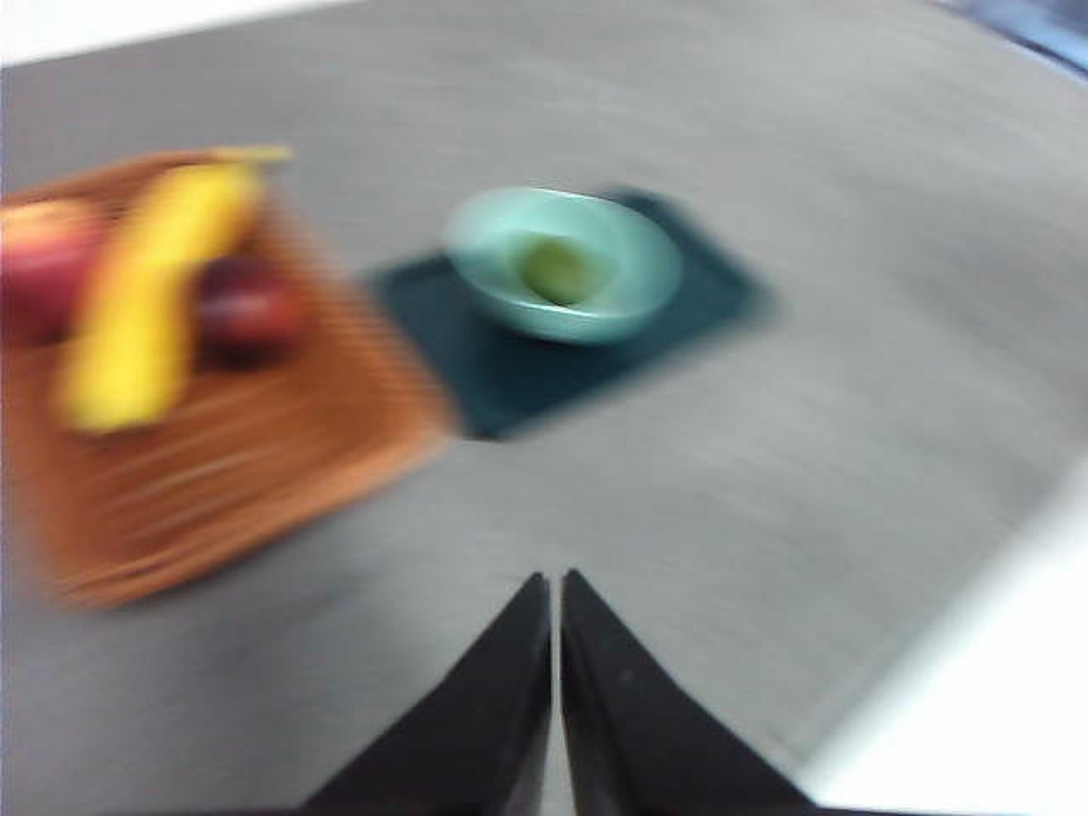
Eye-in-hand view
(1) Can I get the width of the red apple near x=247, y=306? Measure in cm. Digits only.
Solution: 5.8
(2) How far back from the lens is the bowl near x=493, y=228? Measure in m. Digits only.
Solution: 0.537
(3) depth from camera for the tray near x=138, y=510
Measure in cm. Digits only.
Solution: 41.2
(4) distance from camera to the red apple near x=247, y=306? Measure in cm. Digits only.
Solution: 43.8
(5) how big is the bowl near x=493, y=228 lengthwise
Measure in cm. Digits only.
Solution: 17.6
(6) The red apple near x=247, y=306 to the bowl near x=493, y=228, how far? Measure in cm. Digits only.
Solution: 17.7
